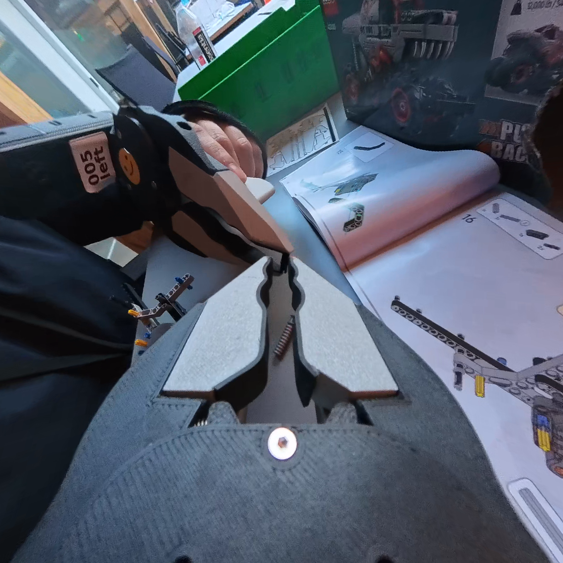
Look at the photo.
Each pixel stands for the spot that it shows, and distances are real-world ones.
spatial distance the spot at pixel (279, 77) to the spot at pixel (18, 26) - 4970 mm
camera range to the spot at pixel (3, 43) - 2802 mm
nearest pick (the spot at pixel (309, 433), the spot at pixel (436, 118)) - The spot at pixel (309, 433)
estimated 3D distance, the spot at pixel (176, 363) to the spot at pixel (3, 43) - 5123 mm
